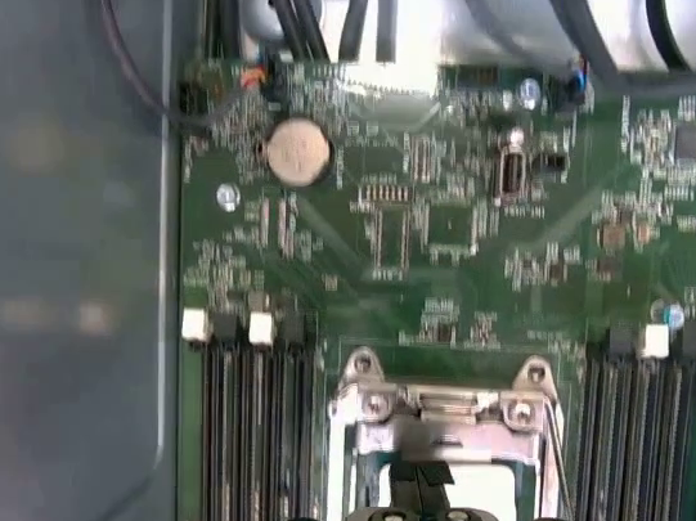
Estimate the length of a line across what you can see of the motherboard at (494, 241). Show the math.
Actual span ≈ 13.7 cm
Endpoints: (485, 502), (501, 68)
Span in pixels = √((501 - 485)² + (502 - 68)²) = 434 px
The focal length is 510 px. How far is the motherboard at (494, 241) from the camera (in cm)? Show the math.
Depth = focal length × actual span / span in pixels = 510 × 13.7 / 434 = 16.1 cm
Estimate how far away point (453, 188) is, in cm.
16.5
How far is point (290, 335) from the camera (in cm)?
15.5
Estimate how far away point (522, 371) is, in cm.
16.6
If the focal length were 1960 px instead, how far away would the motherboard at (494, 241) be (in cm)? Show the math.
Depth = focal length × actual span / span in pixels = 1960 × 13.7 / 434 = 61.9 cm
